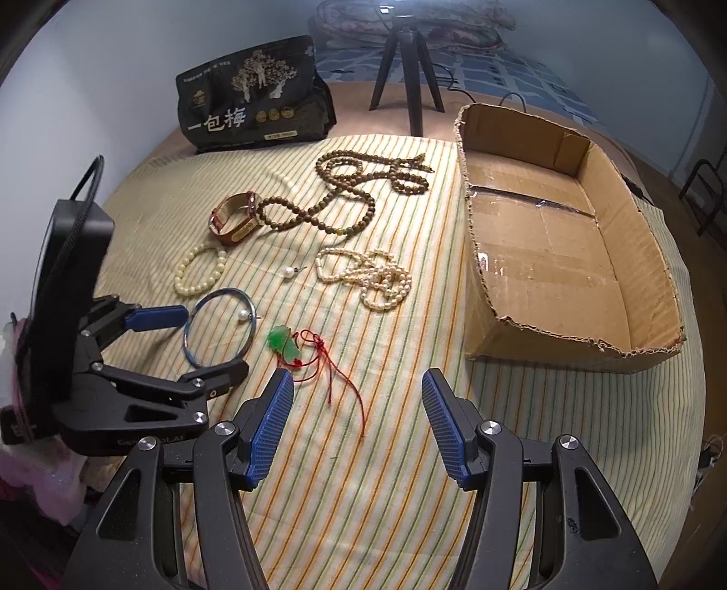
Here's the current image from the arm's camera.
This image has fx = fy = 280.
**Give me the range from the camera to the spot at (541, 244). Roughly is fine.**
20 cm

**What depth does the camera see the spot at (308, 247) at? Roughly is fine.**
22 cm

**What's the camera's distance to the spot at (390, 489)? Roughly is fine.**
14 cm

